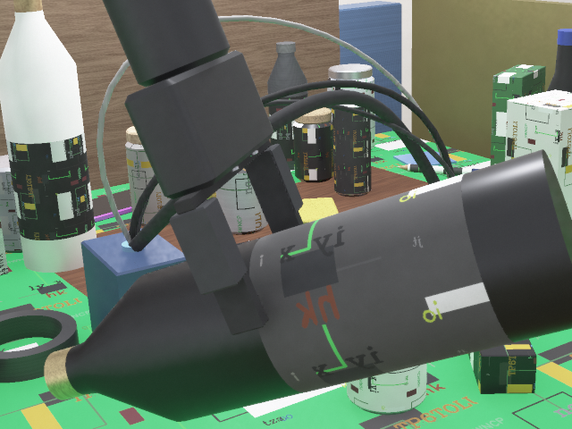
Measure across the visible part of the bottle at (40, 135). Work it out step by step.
True size ≈ 8.5 cm
Edge pixels: (6, 139), (83, 130)
Size in the image = √((83 - 6)² + (139 - 130)²) = 78 px
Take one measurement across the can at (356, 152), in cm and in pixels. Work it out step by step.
True size ≈ 5.1 cm
Edge pixels: (334, 152), (370, 152)
Size in the image = 370 - 334 = 36 px
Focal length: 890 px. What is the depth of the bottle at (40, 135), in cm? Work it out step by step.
Depth = focal length × true size / size in the image = 890 × 8.5 / 78 = 97.0 cm
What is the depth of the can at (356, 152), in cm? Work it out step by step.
Depth = focal length × true size / size in the image = 890 × 5.1 / 36 = 126.1 cm
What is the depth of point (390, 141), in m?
1.554
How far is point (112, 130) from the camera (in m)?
1.535
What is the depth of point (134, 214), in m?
0.814
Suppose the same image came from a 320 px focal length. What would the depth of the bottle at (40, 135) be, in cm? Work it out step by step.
Depth = focal length × true size / size in the image = 320 × 8.5 / 78 = 34.9 cm
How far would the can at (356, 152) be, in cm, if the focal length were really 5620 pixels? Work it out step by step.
Depth = focal length × true size / size in the image = 5620 × 5.1 / 36 = 796.2 cm
